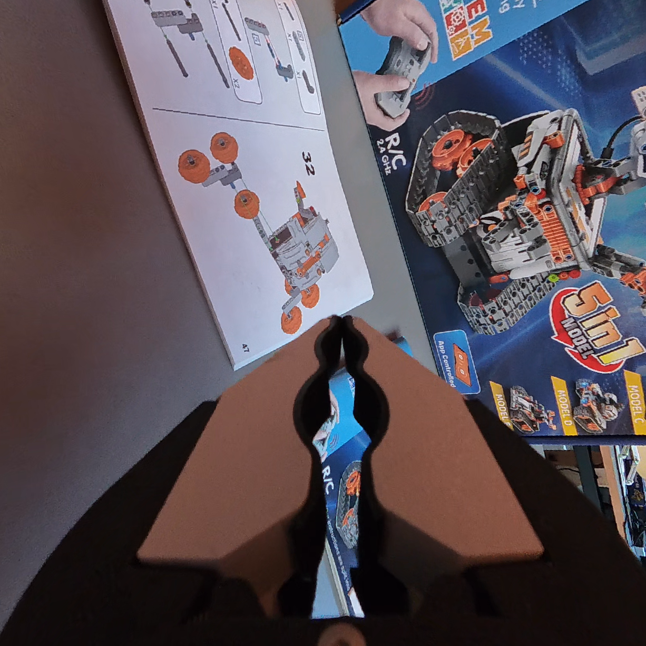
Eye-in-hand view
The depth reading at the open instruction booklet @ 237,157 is 20.0 cm.
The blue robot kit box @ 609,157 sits 23.0 cm from the camera.
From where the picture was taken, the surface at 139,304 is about 15.3 cm away.
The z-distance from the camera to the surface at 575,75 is 23.0 cm.
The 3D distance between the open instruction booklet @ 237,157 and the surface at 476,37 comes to 16.3 cm.
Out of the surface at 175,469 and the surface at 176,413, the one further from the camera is the surface at 176,413.
